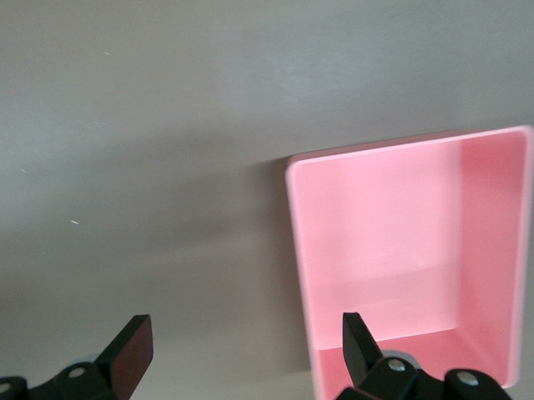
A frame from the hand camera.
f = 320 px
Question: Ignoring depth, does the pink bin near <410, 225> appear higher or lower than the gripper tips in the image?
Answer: In the image, the pink bin near <410, 225> appears higher than the gripper tips.

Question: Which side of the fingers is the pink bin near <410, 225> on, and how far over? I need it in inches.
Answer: Something like 8.1 inches to the right.

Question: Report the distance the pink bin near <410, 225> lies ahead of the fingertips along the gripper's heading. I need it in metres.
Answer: About 0.271 metres, forward only.

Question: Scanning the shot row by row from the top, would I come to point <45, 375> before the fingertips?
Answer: No.

